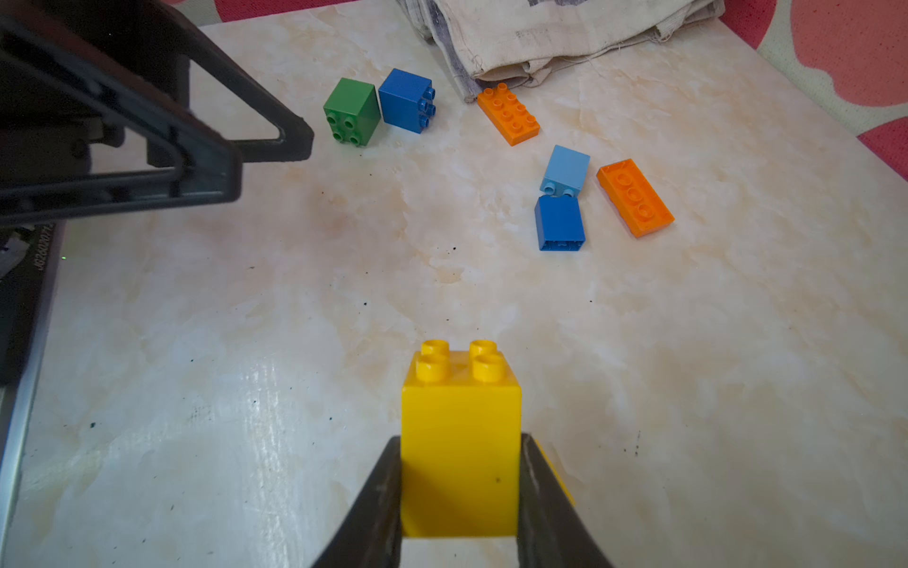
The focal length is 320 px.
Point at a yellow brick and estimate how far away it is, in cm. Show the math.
Location: (461, 389)
Endpoints: (401, 438), (520, 440)
Size in the image = sqrt((520 - 401)^2 + (440 - 438)^2) = 119 px
True size: about 2.8 cm
Depth = focal length * true size / size in the image = 320 * 2.8 / 119 = 7.5 cm
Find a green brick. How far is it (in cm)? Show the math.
Location: (351, 107)
Endpoints: (337, 139), (368, 83)
Size in the image = sqrt((368 - 337)^2 + (139 - 83)^2) = 64 px
True size: about 5.3 cm
Depth = focal length * true size / size in the image = 320 * 5.3 / 64 = 26.5 cm
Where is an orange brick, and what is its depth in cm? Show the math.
Location: (644, 211)
Endpoints: (613, 163), (656, 230)
Size in the image = sqrt((656 - 613)^2 + (230 - 163)^2) = 80 px
True size: about 6.8 cm
Depth = focal length * true size / size in the image = 320 * 6.8 / 80 = 27.2 cm
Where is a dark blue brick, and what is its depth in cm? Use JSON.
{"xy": [405, 91], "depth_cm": 27.9}
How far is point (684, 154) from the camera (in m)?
0.305
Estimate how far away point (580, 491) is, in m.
0.188
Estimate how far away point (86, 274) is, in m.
0.233
